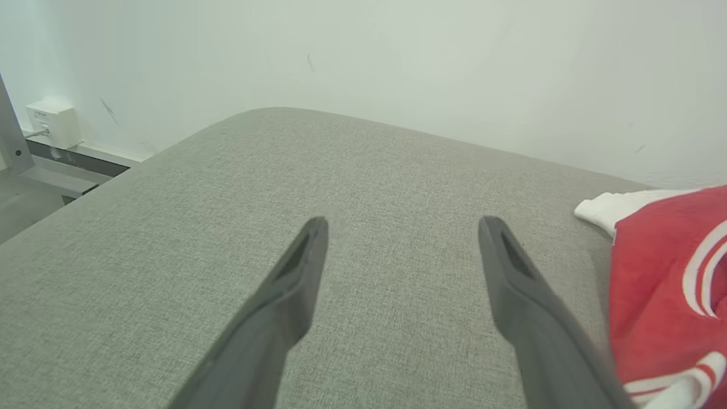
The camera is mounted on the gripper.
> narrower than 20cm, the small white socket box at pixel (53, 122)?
yes
